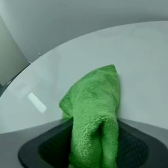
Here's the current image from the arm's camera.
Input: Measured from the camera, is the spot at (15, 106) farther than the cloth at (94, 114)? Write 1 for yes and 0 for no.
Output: 1
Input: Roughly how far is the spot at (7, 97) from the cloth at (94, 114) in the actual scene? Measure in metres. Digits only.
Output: 0.304
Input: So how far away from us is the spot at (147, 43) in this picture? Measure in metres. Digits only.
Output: 0.204
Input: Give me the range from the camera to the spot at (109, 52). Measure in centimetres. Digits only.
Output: 23.6
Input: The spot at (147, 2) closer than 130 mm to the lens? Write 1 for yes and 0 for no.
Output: 0
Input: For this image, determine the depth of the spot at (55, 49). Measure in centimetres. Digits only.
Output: 38.9
